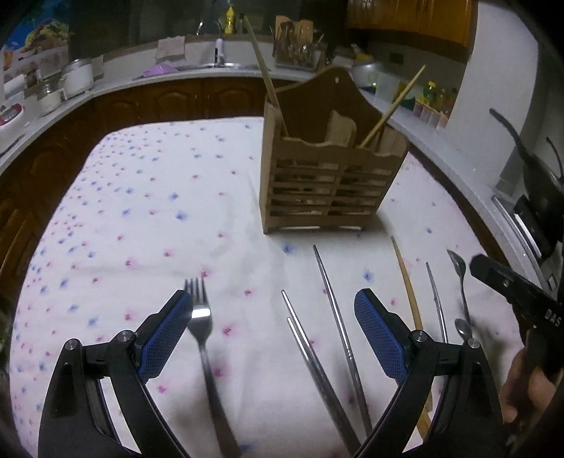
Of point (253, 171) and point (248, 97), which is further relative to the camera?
point (248, 97)

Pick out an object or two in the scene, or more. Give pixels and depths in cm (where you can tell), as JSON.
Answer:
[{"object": "metal chopstick", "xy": [435, 296], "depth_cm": 21.2}, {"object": "flowered tablecloth", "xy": [148, 211], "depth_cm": 24.9}, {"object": "wooden slatted utensil holder", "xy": [327, 183], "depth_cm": 20.8}, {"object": "wooden chopstick", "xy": [409, 282], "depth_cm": 22.4}, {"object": "fork", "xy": [204, 334], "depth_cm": 16.4}, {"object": "spoon", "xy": [458, 271]}]

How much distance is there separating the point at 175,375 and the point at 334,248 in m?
0.211

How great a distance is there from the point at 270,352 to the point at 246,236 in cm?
12.7

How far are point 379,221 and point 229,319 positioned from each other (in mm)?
243

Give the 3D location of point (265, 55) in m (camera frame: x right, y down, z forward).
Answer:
(-0.045, -1.276, 1.194)

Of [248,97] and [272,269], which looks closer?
[272,269]

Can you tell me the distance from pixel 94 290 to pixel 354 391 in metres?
0.270

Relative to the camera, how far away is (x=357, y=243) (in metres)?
0.256

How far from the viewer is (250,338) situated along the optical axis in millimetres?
169

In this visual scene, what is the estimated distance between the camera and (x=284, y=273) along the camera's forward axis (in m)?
0.217

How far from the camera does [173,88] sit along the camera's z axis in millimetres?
889

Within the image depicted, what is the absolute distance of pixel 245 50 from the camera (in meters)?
1.148

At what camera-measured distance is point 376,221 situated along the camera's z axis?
0.946 ft

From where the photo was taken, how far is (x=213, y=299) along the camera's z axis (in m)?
0.188

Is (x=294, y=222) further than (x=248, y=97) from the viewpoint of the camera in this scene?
No

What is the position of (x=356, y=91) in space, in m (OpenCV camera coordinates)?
(0.094, -0.157, 0.192)

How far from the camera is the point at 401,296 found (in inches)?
8.29
